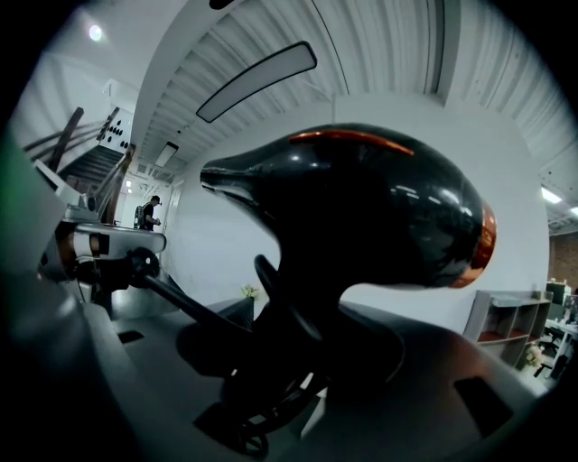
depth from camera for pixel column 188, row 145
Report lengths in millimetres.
1857 millimetres.
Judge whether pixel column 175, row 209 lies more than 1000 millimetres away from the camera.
Yes.
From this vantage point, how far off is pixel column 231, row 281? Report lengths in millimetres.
1165 millimetres.
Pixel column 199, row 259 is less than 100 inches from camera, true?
Yes.
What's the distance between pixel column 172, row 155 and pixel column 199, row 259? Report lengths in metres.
1.769 metres.
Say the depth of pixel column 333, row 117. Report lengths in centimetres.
93.0 centimetres.
